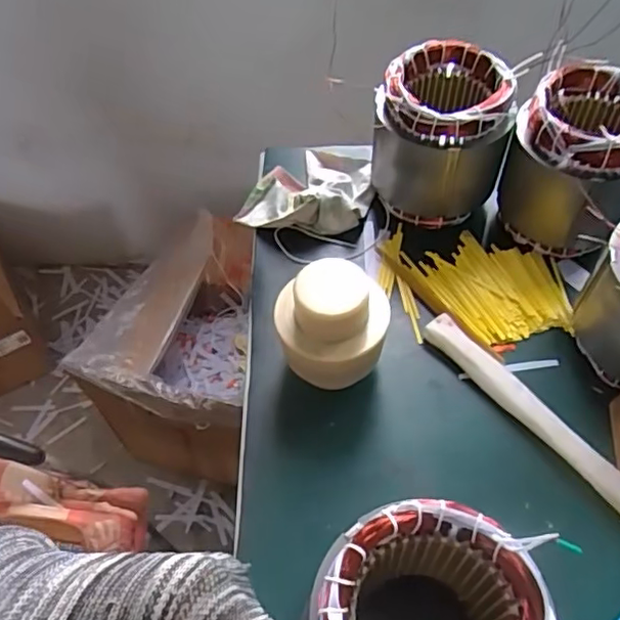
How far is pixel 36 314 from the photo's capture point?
1580mm

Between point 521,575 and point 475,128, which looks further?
point 475,128

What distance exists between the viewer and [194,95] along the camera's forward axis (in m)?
1.454

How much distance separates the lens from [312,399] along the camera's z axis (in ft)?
2.084

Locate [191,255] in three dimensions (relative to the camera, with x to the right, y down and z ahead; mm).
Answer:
(-254, -115, 1313)

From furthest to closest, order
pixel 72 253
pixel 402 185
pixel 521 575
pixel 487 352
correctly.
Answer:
pixel 72 253, pixel 402 185, pixel 487 352, pixel 521 575

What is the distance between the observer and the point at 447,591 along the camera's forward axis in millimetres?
496

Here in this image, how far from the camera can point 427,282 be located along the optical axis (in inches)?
28.24

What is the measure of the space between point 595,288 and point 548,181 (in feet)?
0.529

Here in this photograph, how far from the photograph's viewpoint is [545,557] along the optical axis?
0.543 m

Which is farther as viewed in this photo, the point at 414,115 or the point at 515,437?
the point at 414,115

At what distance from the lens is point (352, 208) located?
75.6 centimetres

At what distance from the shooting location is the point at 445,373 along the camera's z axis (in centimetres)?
64.6

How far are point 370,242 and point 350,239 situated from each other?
2.9cm

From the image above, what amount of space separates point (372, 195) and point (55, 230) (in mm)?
1067

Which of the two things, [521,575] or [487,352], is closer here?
[521,575]

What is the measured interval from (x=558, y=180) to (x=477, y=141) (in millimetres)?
105

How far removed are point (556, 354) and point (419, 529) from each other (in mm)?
337

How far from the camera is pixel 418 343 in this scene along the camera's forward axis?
671 millimetres

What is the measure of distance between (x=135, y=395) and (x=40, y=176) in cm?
79.9

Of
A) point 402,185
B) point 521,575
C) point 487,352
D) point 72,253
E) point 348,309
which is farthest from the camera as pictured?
point 72,253

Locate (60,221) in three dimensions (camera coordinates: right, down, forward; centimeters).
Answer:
(-63.0, -22.0, 154.9)

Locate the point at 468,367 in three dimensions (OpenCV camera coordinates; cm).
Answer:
(16.9, 6.3, 63.8)
